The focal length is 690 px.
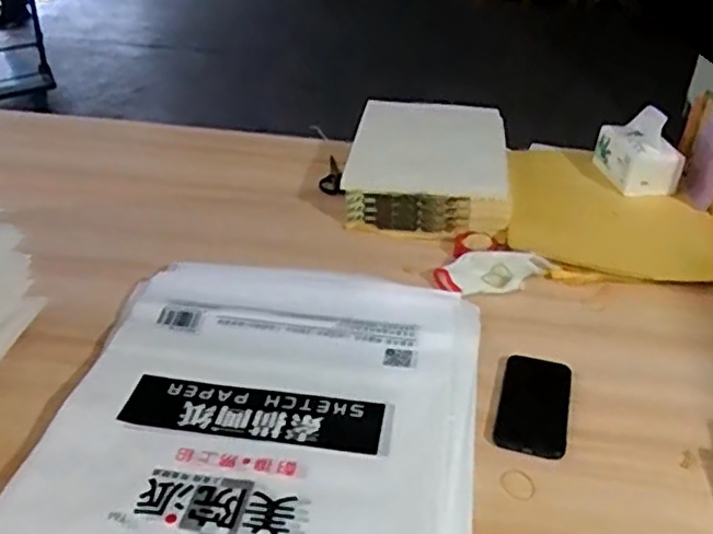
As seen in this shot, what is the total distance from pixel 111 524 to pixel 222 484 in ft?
0.348

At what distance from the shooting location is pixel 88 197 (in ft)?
4.151

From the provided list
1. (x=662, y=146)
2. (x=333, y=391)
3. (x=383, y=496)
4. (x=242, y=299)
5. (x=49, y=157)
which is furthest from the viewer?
(x=49, y=157)

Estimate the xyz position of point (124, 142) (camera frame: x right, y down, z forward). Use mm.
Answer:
(-445, -239, 1331)

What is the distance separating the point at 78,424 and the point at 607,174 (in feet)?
3.009

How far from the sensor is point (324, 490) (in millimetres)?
671

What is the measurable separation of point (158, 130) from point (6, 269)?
1.716 ft

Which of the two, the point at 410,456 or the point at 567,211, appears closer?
the point at 410,456

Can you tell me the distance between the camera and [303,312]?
0.891 metres

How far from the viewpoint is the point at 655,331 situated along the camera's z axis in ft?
2.903

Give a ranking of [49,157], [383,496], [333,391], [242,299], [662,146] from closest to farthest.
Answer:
[383,496]
[333,391]
[242,299]
[662,146]
[49,157]

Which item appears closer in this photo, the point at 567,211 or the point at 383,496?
the point at 383,496

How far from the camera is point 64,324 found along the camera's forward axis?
885 mm

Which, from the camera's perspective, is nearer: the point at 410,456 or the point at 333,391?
the point at 410,456

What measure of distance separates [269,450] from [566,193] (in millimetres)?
721

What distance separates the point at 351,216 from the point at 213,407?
0.428m

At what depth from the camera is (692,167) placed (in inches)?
46.97

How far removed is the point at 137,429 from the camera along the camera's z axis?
72.9 cm

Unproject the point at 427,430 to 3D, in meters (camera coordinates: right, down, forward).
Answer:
(0.075, 0.173, 0.735)

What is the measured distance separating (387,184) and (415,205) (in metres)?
0.056

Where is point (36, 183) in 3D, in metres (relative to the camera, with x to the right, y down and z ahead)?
(-0.563, -0.148, 1.223)

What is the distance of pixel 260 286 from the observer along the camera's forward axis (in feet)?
3.092

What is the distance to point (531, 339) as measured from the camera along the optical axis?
2.888 feet
